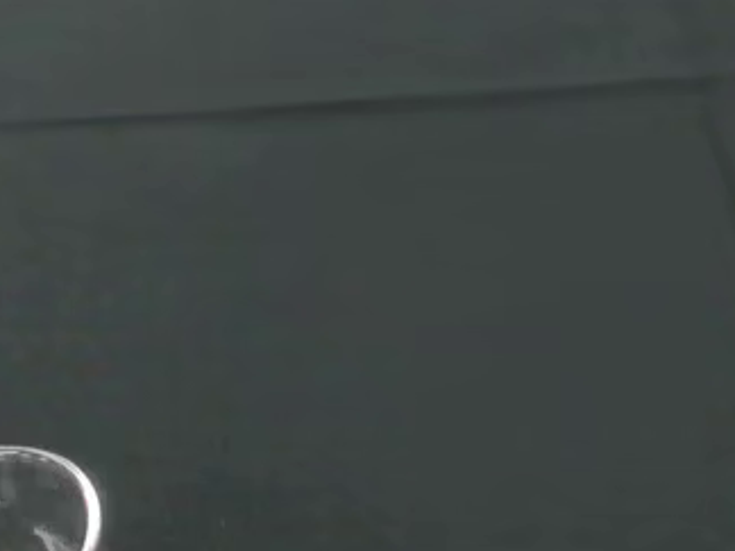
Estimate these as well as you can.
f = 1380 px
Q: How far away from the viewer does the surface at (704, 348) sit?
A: 52.3cm.
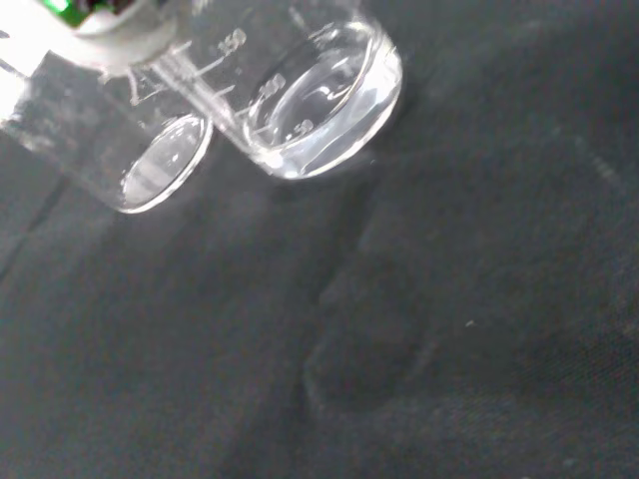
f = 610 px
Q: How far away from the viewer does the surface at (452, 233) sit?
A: 15.5cm.
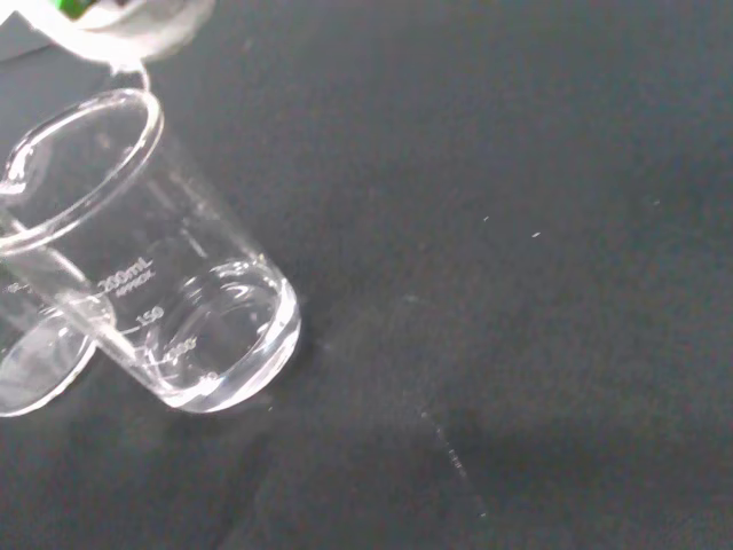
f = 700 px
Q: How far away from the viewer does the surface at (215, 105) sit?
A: 40.5cm.
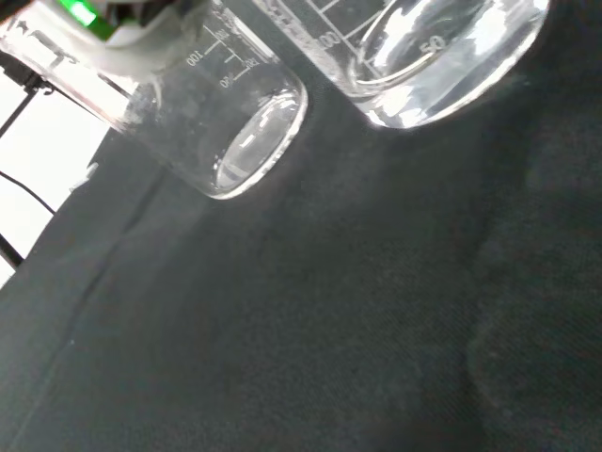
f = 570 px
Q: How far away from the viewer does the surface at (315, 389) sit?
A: 13.0cm.
